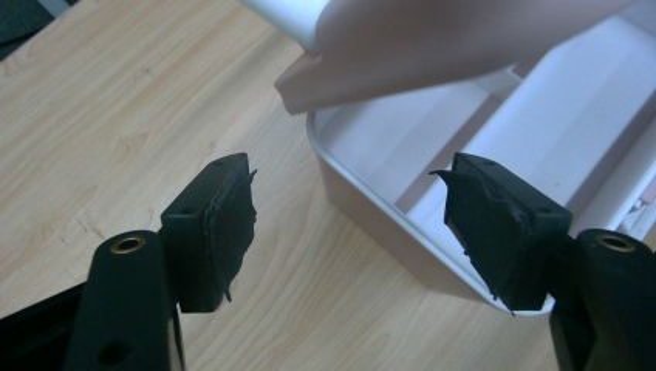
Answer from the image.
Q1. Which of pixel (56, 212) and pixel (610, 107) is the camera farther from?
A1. pixel (56, 212)

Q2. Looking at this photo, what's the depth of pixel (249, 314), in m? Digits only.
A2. 0.281

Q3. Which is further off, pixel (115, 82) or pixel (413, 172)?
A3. pixel (115, 82)

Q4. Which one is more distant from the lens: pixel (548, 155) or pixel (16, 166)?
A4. pixel (16, 166)

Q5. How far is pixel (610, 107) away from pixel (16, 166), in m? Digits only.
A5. 0.495

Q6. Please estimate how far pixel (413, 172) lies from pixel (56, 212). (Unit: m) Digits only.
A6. 0.326

